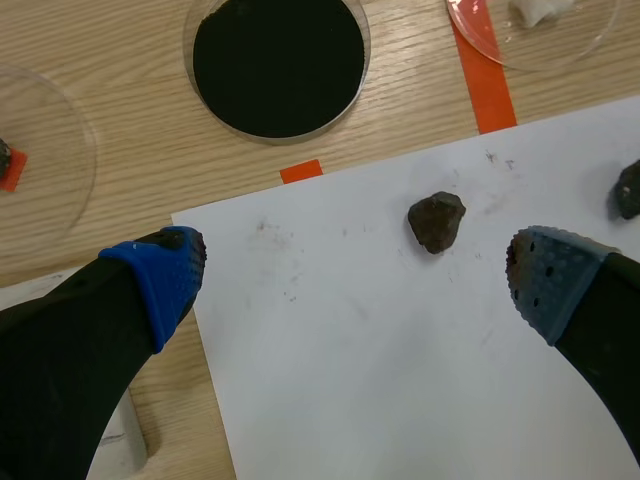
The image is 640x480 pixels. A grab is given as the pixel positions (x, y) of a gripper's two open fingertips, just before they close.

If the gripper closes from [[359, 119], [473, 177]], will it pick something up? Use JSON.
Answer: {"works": false, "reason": "misses"}

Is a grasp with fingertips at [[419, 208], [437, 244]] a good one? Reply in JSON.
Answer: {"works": false, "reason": "too_narrow"}

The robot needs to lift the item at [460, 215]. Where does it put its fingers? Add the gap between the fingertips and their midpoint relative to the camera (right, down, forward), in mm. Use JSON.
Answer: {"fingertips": [[424, 295], [445, 154]], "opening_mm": 70, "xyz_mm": [54, -11, 192]}

